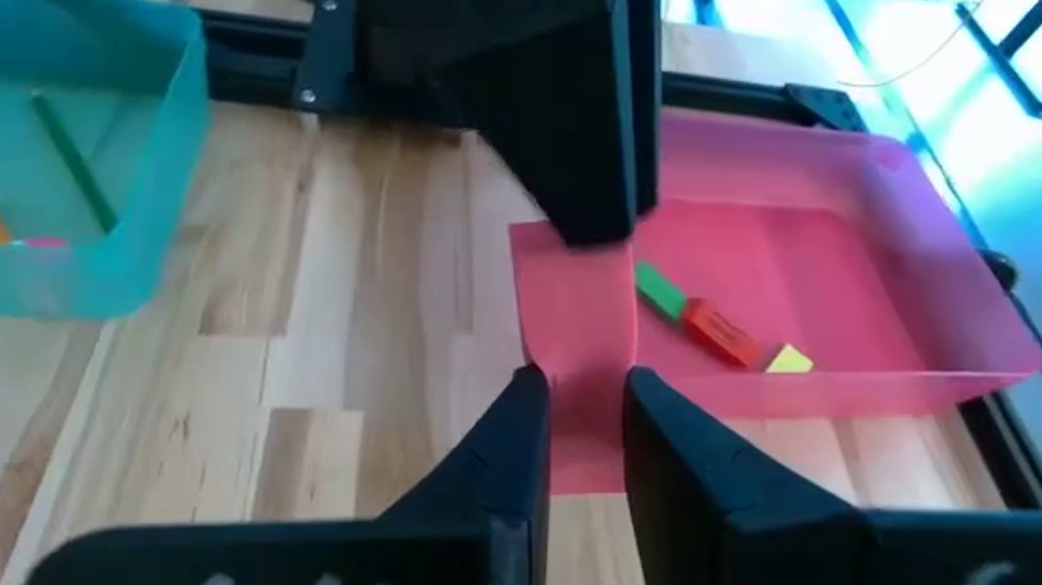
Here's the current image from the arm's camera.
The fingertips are 7.9 in off the table.
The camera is 11.6 in above the table.
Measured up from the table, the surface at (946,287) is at 1.6 in.
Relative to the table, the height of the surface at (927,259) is 1.4 in.
